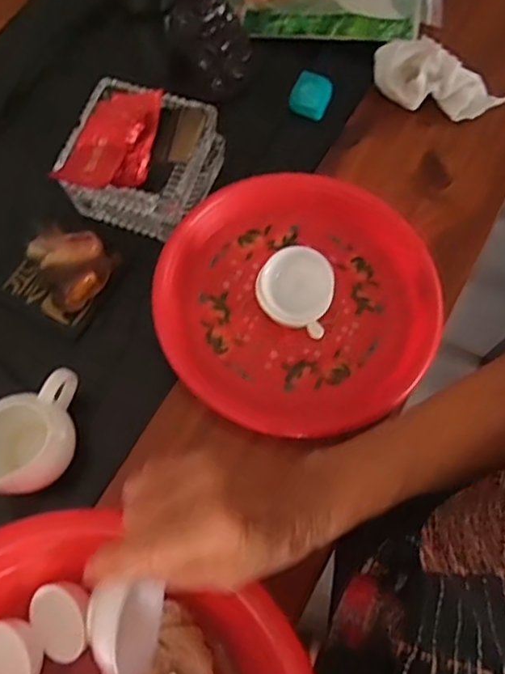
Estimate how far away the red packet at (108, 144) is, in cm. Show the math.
Edges: (53, 171), (148, 171)
Physical size ~ 8.9 cm
Size in pixels = 148 - 53 = 95 px
Focal length ~ 610 px
Depth = focal length * physical size / size in pixels = 610 * 8.9 / 95 = 57.1 cm
